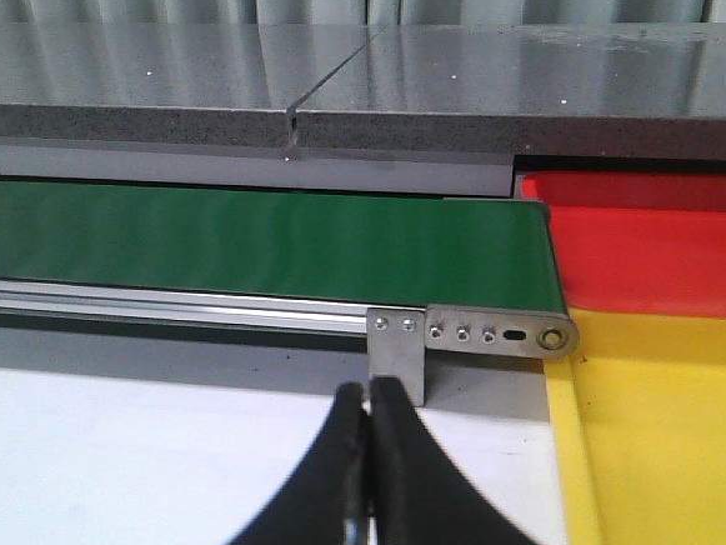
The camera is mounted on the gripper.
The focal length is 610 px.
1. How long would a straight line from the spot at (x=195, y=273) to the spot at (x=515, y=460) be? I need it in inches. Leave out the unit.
8.5
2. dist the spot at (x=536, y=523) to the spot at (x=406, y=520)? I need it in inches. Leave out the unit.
10.1
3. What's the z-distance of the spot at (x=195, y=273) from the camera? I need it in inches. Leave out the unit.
15.0
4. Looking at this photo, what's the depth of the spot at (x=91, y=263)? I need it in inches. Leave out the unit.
15.6
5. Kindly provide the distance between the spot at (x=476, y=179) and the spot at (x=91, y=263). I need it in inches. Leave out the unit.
15.3
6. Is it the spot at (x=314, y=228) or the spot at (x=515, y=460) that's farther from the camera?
spot at (x=314, y=228)
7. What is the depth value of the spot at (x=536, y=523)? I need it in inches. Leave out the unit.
11.8
